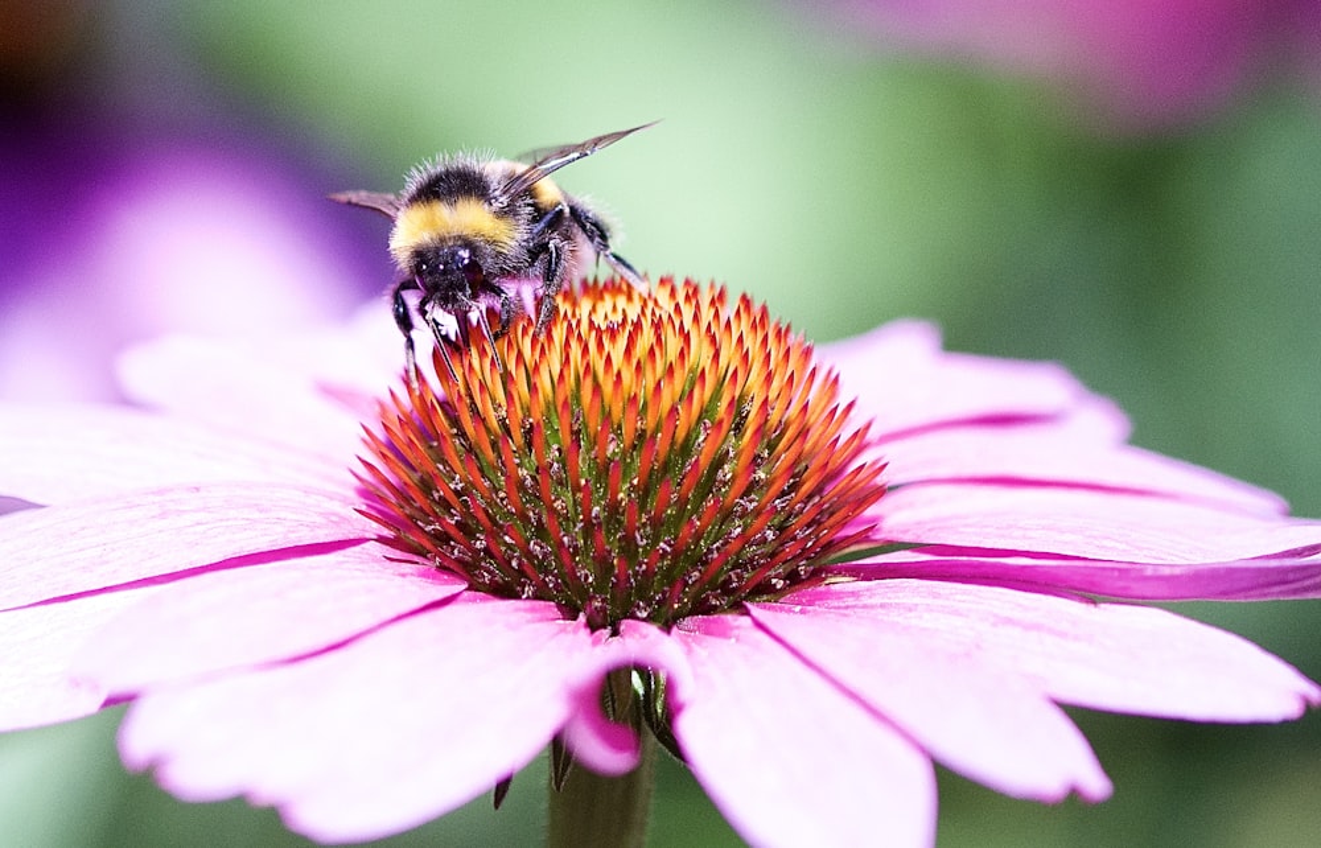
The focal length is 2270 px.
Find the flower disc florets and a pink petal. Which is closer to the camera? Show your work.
Flower disc florets: at (625, 457), depth ≈ 15.4 cm
Pink petal: at (370, 719), depth ≈ 12.6 cm
Comparison: 12.6 < 15.4
Closer to the camera: pink petal
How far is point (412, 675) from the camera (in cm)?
12.9
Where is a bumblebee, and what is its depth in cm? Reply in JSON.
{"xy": [489, 235], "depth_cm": 16.7}
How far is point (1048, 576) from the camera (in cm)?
14.7
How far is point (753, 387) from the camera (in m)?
0.16
